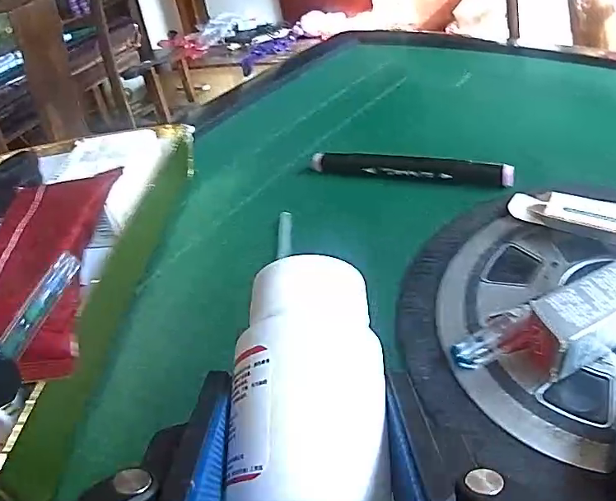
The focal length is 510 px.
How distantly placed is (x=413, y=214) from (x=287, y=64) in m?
0.392

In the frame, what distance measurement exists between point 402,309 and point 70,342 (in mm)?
163

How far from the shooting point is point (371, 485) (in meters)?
0.092

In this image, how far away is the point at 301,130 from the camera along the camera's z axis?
462mm

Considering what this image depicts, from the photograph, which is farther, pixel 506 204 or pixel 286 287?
pixel 506 204

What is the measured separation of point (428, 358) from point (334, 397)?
0.141 meters

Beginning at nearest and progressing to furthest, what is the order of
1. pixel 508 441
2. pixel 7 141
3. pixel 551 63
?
pixel 508 441 < pixel 551 63 < pixel 7 141

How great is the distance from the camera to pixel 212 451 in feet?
0.298

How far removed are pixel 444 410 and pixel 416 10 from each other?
2.292m

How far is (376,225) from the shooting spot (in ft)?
1.050

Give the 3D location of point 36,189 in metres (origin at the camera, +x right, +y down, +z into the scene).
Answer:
(-0.183, -0.041, 0.306)

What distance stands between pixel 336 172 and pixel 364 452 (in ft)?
0.987

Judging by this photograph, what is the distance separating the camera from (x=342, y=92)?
52.5cm

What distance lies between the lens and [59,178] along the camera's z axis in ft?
1.159

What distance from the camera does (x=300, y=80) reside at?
0.589m

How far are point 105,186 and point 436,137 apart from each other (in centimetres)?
26.1

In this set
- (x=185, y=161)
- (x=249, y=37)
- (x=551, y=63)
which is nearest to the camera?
(x=185, y=161)

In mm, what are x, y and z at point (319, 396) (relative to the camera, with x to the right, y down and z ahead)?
(2, 29, 98)

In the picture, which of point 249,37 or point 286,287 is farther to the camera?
point 249,37

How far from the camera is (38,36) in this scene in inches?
39.39

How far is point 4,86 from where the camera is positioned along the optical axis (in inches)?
52.72

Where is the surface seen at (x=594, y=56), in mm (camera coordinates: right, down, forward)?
(338, -230, 500)

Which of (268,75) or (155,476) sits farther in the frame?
(268,75)
